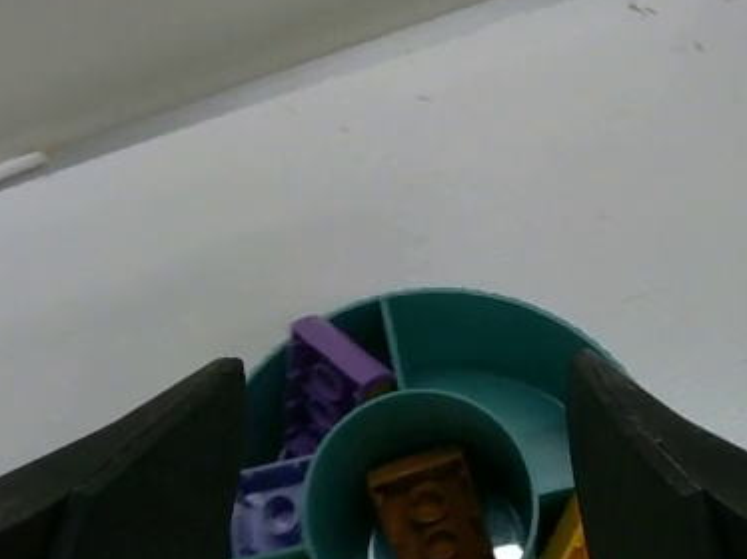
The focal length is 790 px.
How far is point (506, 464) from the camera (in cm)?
22.5
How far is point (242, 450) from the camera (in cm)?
14.4
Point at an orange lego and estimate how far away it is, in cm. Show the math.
Pixel: (422, 494)
Edge pixels: (394, 548), (482, 519)
Apparent span = sqrt((482 - 394)^2 + (548 - 519)^2) = 93 px
True span: about 2.7 cm
Distance from the camera = focal length * true span / apparent span = 790 * 2.7 / 93 = 22.9 cm
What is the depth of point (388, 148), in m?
0.41
